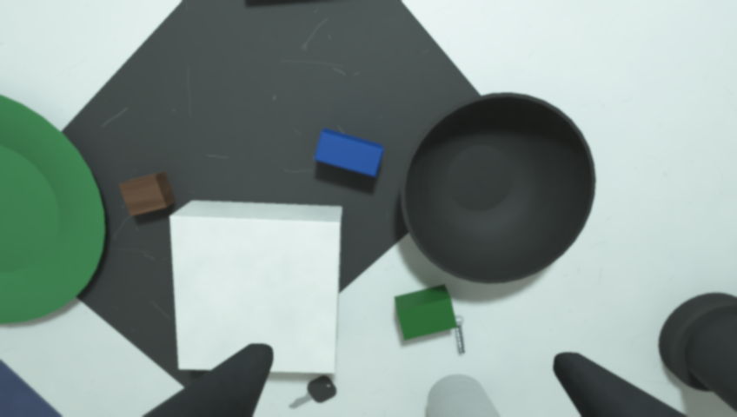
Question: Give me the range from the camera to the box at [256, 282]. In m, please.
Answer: around 0.360m

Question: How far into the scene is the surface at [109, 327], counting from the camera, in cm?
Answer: around 42.2cm

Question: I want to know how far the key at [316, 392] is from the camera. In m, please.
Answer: around 0.440m

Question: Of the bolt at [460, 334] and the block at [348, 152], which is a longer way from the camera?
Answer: the bolt

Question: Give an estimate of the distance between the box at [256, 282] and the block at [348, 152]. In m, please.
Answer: around 0.120m

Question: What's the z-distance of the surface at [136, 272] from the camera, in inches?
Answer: around 16.1in

